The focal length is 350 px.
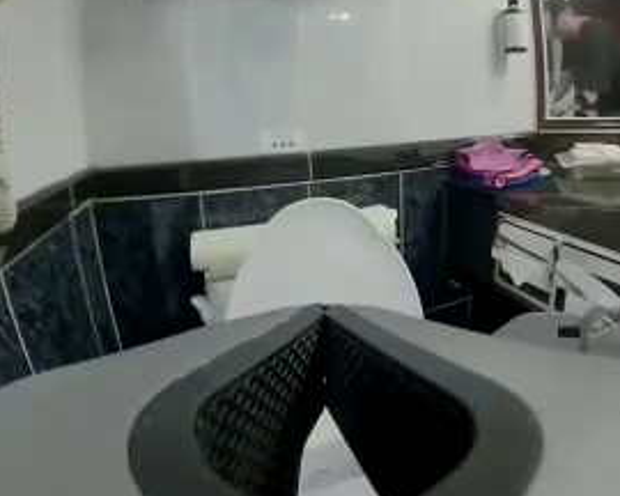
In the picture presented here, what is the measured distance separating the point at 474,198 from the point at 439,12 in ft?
1.522

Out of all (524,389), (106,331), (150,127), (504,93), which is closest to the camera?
(524,389)

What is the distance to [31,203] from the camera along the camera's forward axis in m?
0.414

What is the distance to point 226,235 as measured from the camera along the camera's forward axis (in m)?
0.690

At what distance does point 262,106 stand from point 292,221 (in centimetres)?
26.7

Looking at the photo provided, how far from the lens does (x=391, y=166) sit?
787 millimetres

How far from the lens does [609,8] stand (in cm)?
66.5

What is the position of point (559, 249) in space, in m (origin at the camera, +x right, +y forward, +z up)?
(0.442, 0.558, -0.027)

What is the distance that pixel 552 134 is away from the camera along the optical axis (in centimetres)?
84.5

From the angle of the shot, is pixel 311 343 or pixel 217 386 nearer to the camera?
pixel 217 386

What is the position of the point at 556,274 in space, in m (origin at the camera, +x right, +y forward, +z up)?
(0.447, 0.578, -0.074)

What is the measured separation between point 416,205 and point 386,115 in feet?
0.789

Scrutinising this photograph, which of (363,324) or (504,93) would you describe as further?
(504,93)

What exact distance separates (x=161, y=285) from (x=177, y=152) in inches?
11.62

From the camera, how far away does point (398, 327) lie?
0.338ft

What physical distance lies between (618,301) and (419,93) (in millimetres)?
591

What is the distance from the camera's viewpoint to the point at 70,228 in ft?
1.814

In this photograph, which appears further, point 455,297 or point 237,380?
point 455,297

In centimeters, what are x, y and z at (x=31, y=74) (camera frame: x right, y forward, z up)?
(-40.7, 37.9, 21.6)

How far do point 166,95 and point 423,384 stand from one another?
692mm

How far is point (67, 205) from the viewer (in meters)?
0.533

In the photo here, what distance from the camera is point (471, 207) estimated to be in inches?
30.40

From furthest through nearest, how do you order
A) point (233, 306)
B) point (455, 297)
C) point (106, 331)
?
point (455, 297)
point (106, 331)
point (233, 306)
